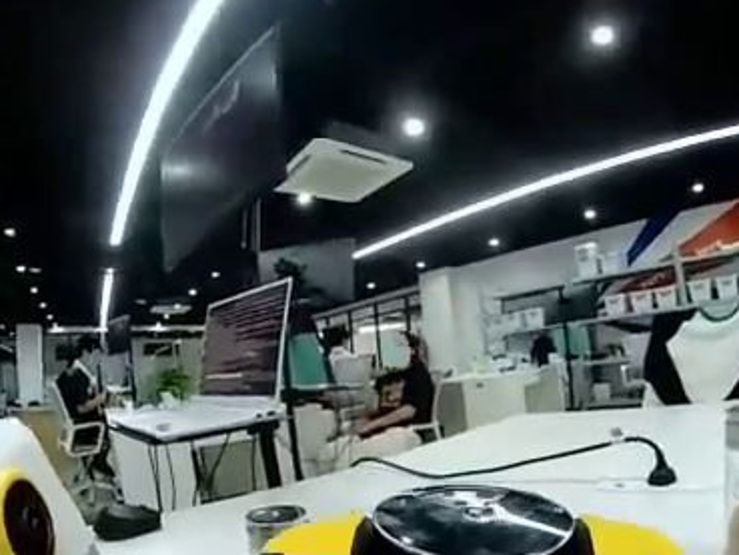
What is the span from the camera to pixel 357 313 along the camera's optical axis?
20.042 ft

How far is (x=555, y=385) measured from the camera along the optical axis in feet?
13.03

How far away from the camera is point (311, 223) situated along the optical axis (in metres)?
4.99

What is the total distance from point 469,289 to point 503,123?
2.82 metres

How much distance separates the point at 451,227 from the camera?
5358 mm

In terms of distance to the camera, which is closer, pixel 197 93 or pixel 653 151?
pixel 197 93

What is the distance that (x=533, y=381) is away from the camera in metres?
3.74

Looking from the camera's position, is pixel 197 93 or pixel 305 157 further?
pixel 305 157

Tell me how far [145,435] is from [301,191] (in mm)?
3298

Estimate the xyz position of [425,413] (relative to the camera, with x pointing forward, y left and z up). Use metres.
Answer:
(2.377, -0.314, -0.798)

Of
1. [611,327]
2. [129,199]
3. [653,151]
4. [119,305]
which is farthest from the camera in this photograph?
[119,305]

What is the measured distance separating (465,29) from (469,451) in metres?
2.46

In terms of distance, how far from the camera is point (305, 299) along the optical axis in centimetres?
203.4

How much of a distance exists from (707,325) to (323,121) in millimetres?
2903

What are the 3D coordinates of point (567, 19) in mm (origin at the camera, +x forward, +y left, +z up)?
(2092, -1105, 1688)

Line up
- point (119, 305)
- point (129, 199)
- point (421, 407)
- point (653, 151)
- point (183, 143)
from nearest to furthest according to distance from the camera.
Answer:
1. point (183, 143)
2. point (421, 407)
3. point (653, 151)
4. point (129, 199)
5. point (119, 305)

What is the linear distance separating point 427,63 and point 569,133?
1.65 metres

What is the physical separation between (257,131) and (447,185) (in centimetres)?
385.0

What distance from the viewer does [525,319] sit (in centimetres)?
514.3

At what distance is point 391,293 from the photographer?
599.3 centimetres

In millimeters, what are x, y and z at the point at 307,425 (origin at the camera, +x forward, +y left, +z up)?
(2212, 366, -793)

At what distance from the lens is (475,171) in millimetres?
4132

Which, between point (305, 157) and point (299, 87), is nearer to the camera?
point (299, 87)
